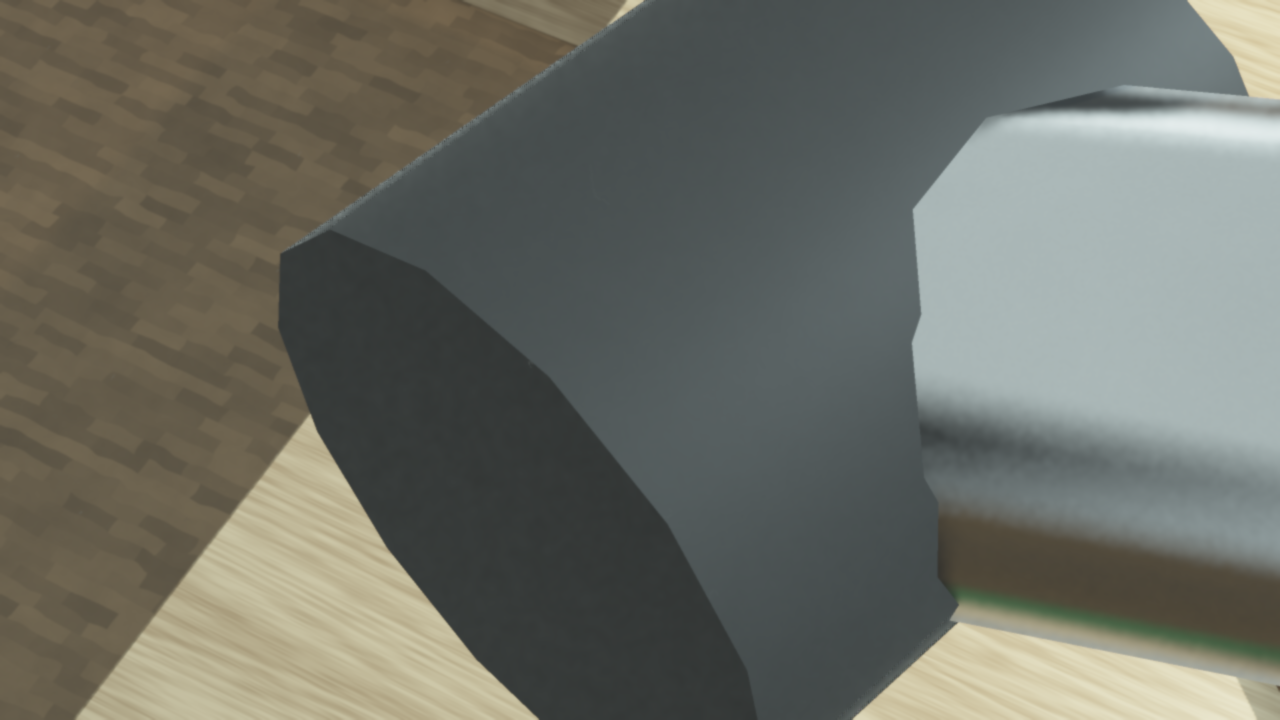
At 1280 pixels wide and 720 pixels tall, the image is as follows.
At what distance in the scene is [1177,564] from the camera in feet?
0.995

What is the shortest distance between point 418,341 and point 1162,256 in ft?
0.327

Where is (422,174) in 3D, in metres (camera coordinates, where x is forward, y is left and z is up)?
(0.324, 0.030, 0.026)

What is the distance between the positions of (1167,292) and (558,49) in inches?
76.11

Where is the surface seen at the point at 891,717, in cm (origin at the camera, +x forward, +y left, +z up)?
(97.7, -10.5, -14.9)

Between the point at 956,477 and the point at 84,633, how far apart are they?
1610 millimetres

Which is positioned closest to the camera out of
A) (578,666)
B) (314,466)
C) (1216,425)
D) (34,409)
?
(1216,425)

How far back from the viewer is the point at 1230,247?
297 mm

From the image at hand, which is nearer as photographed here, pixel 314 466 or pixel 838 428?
pixel 838 428

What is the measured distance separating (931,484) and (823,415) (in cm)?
2.1

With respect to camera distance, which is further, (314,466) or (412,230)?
(314,466)

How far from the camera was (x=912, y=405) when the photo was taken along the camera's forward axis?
0.311 m

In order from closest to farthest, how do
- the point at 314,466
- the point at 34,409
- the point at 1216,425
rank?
1. the point at 1216,425
2. the point at 314,466
3. the point at 34,409

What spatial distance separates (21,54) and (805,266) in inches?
79.35

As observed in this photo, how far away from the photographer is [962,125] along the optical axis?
0.321 m

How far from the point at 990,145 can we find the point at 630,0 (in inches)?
36.41

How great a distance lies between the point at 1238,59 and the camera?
119.8 cm

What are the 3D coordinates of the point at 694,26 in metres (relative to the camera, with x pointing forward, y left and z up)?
(0.335, -0.008, 0.048)

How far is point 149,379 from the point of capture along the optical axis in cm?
198.2

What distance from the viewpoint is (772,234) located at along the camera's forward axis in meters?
0.308

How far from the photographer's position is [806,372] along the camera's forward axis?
0.995ft

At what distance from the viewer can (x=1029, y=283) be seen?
30.6 cm
